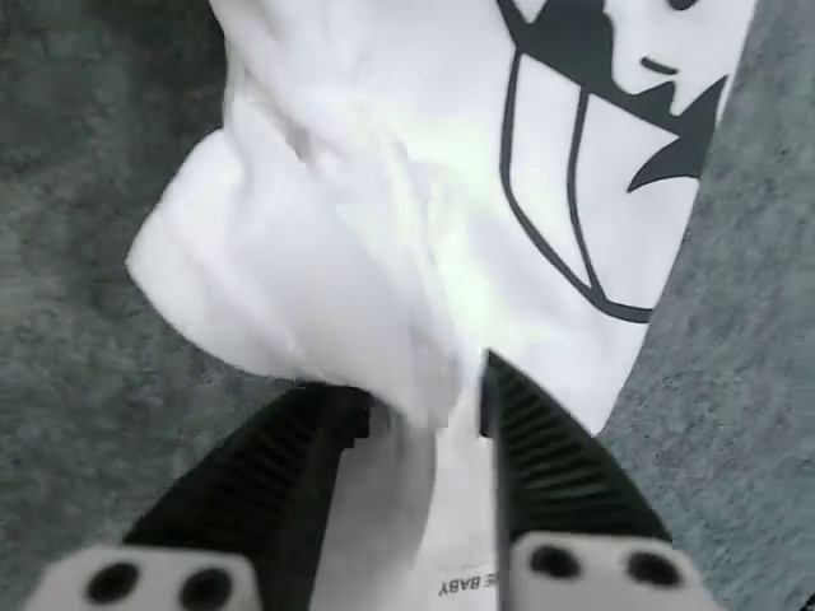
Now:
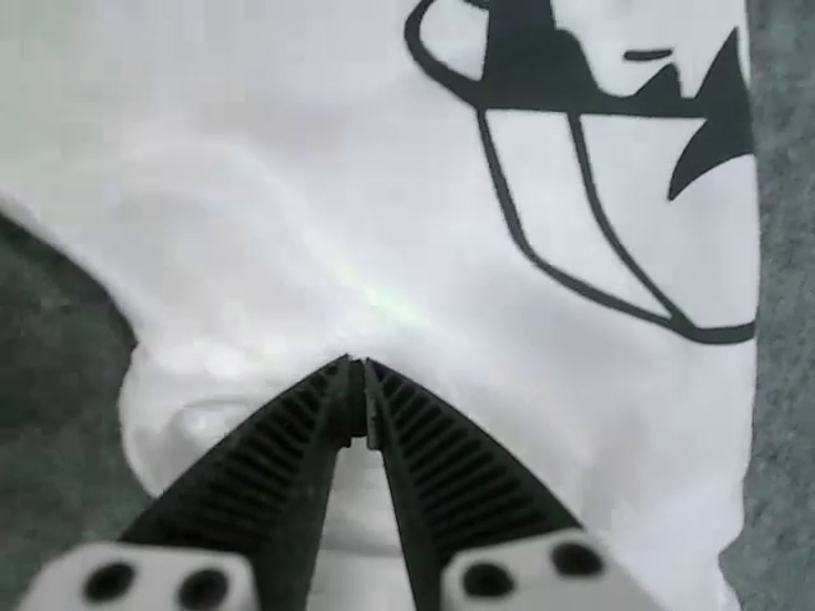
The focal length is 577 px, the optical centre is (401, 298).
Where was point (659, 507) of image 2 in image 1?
hidden
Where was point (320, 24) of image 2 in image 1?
out of view
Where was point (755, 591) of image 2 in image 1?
hidden
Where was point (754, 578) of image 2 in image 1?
hidden
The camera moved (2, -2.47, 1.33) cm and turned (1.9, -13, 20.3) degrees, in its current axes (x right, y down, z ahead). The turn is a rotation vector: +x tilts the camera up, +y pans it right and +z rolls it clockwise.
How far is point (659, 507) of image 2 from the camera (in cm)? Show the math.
In image 1: hidden, so can't triangulate
Depth by eye ≈ 16.4 cm
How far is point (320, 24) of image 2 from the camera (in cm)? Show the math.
In image 1: out of view, so can't triangulate
Depth by eye ≈ 12.4 cm
